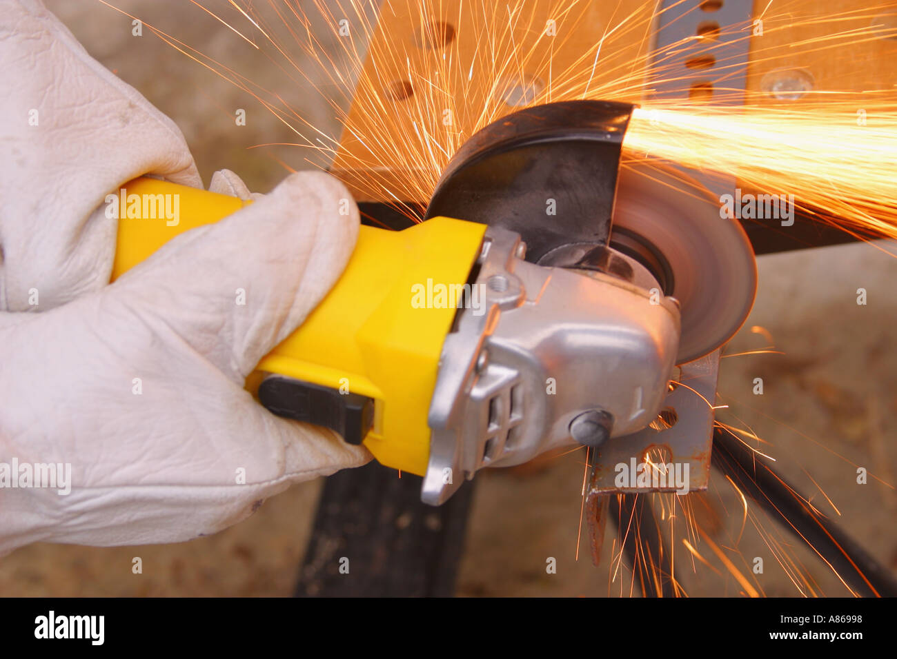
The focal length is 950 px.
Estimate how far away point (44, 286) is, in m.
0.31
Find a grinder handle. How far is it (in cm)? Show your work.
Pixel: (346, 328)
Endpoints: (120, 194), (435, 379)
Size in pixels = sqrt((435 - 120)^2 + (379 - 194)^2) = 365 px
True size: about 12.0 cm
Distance from the camera = focal length * true size / size in pixels = 950 * 12.0 / 365 = 31.2 cm
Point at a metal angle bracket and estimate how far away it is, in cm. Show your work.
Pixel: (666, 439)
Endpoints: (592, 495), (720, 351)
Size in pixels = sqrt((720 - 592)^2 + (495 - 351)^2) = 193 px
True size: about 7.6 cm
Distance from the camera = focal length * true size / size in pixels = 950 * 7.6 / 193 = 37.4 cm
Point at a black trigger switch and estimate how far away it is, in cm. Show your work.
Pixel: (319, 406)
Endpoints: (259, 387), (373, 423)
Size in pixels = sqrt((373 - 259)^2 + (423 - 387)^2) = 120 px
True size: about 4.0 cm
Distance from the camera = focal length * true size / size in pixels = 950 * 4.0 / 120 = 31.7 cm
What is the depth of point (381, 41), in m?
0.48
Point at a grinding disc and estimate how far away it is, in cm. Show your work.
Pixel: (687, 253)
Endpoints: (637, 165), (734, 333)
Size in pixels = sqrt((734 - 637)^2 + (333 - 165)^2) = 194 px
True size: about 7.4 cm
Distance from the camera = focal length * true size / size in pixels = 950 * 7.4 / 194 = 36.2 cm
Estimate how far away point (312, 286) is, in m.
0.31
